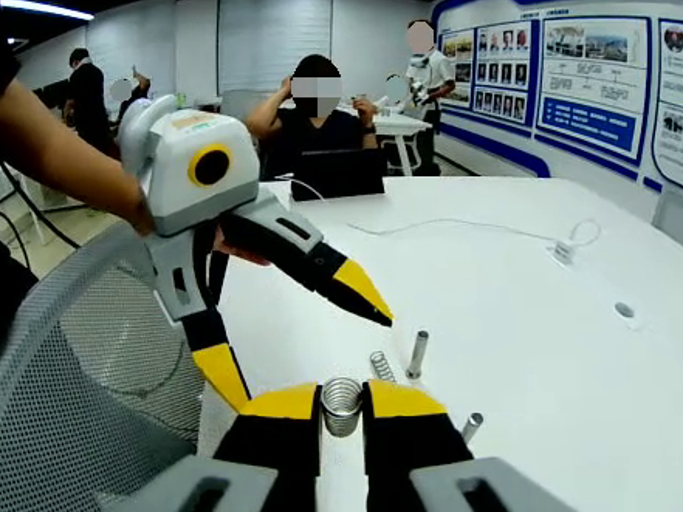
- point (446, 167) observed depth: 420.3 cm
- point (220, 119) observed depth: 16.6 cm
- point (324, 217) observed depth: 66.3 cm
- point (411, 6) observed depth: 374.0 cm
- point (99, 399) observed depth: 20.9 cm
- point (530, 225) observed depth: 64.7 cm
